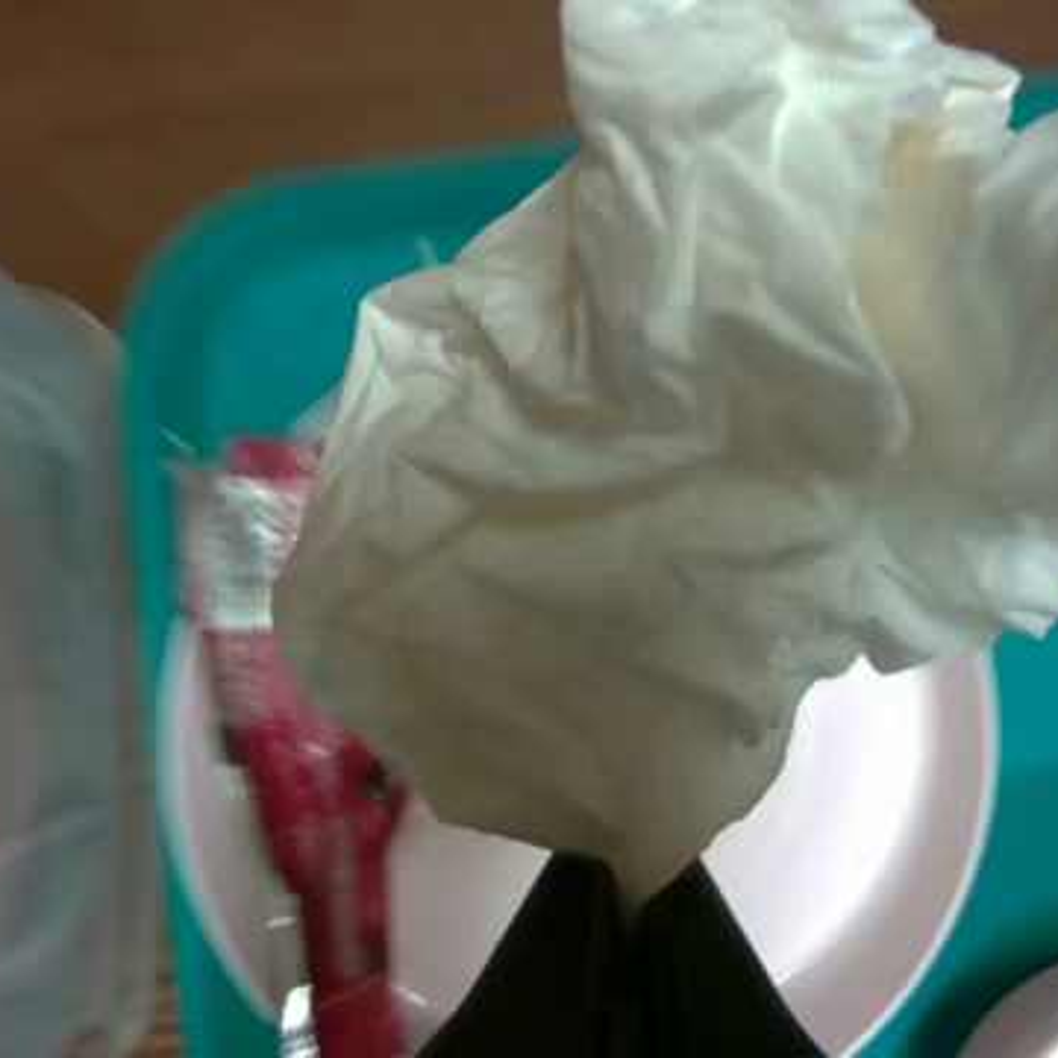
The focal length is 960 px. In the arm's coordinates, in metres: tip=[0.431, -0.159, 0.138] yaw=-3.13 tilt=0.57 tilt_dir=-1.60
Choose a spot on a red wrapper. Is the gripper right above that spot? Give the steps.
Red wrapper: pixel (327, 794)
Spot straight below the gripper: (609, 732)
Gap right in the picture ≈ -0.061 m
Gap up in the picture ≈ -0.011 m
Picture right, in the arm's axes = (cos(yaw), sin(yaw)) = (cos(-3.13), sin(-3.13)) = (-1.000, -0.012)
Picture up, in the arm's axes = (-sin(yaw), cos(yaw)) = (0.012, -1.000)
Move = gap right × picture right + gap up × picture up = -0.061 × (-1.000, -0.012) + (-0.011) × (0.012, -1.000) = (0.061, 0.012) m
Goal = tip + move = (0.431, -0.159) + (0.061, 0.012) = (0.492, -0.147) m
Distance to move = √(0.061² + 0.012²) = 0.062 m
Lined up (within 0.02 m)? 0.062 ≥ 0.02, so no
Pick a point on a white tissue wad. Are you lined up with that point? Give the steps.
White tissue wad: pixel (747, 445)
Spot straight below the gripper: (609, 732)
Gap right in the picture ≈ 0.014 m
Gap up in the picture ≈ 0.045 m
Picture right, in the arm's axes = (cos(yaw), sin(yaw)) = (cos(-3.13), sin(-3.13)) = (-1.000, -0.012)
Picture up, in the arm's axes = (-sin(yaw), cos(yaw)) = (0.012, -1.000)
Move = gap right × picture right + gap up × picture up = 0.014 × (-1.000, -0.012) + 0.045 × (0.012, -1.000) = (-0.013, -0.045) m
Goal = tip + move = (0.431, -0.159) + (-0.013, -0.045) = (0.418, -0.204) m
Distance to move = √((-0.013)² + (-0.045)²) = 0.047 m
Lined up (within 0.02 m)? 0.047 ≥ 0.02, so no
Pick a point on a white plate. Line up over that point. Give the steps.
White plate: pixel (844, 865)
Spot straight below the gripper: (609, 732)
Gap right in the picture ≈ 0.056 m
Gap up in the picture ≈ -0.031 m
Picture right, in the arm's axes = (cos(yaw), sin(yaw)) = (cos(-3.13), sin(-3.13)) = (-1.000, -0.012)
Picture up, in the arm's axes = (-sin(yaw), cos(yaw)) = (0.012, -1.000)
Move = gap right × picture right + gap up × picture up = 0.056 × (-1.000, -0.012) + (-0.031) × (0.012, -1.000) = (-0.056, 0.030) m
Goal = tip + move = (0.431, -0.159) + (-0.056, 0.030) = (0.375, -0.129) m
Distance to move = √((-0.056)² + 0.030²) = 0.064 m
Lined up before the move (within 0.02 m)? 0.064 ≥ 0.02, so no
